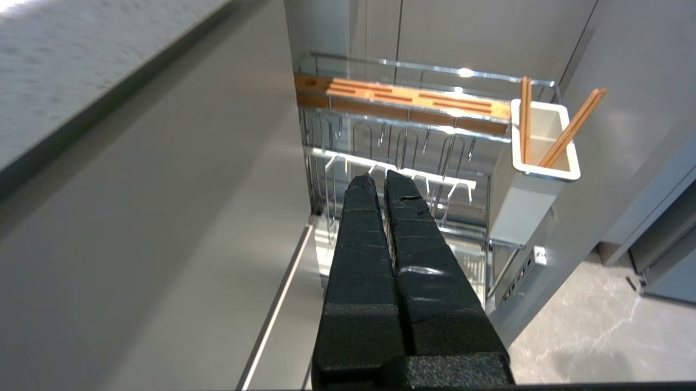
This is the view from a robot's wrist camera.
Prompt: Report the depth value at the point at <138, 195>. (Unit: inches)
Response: Approx. 8.0 inches

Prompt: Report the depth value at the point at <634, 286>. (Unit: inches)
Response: Approx. 36.7 inches

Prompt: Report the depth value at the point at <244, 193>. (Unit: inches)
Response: Approx. 13.3 inches

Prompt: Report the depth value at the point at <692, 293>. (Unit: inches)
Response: Approx. 34.0 inches

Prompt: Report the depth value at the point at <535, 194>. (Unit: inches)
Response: Approx. 19.0 inches

